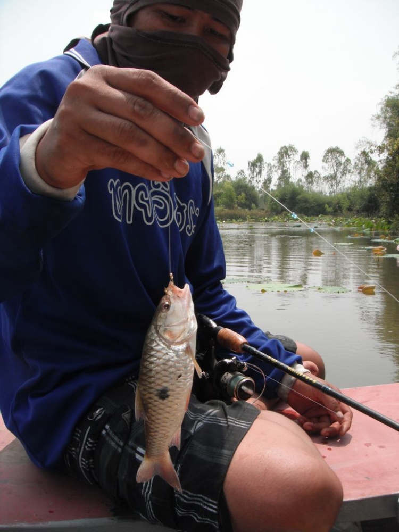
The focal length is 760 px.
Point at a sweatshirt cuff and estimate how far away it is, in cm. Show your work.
Location: (33, 172)
Edge pixels: (24, 135), (55, 198)
Size in the image = sqrt((55 - 24)^2 + (198 - 135)^2) = 70 px
True size: about 6.4 cm
Depth = focal length * true size / size in the image = 760 * 6.4 / 70 = 69.5 cm
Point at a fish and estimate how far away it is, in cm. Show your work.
Location: (166, 382)
Edge pixels: (155, 474), (171, 276)
Size in the image = sqrt((171 - 155)^2 + (474 - 276)^2) = 199 px
True size: about 21.2 cm
Depth = focal length * true size / size in the image = 760 * 21.2 / 199 = 81.0 cm
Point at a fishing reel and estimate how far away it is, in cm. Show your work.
Location: (221, 374)
Edge pixels: (197, 337), (243, 400)
Size in the image = sqrt((243 - 197)^2 + (400 - 337)^2) = 78 px
True size: about 10.5 cm
Depth = focal length * true size / size in the image = 760 * 10.5 / 78 = 102.3 cm
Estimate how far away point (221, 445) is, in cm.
82.0
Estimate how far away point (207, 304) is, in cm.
115.8
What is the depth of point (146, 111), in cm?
62.4
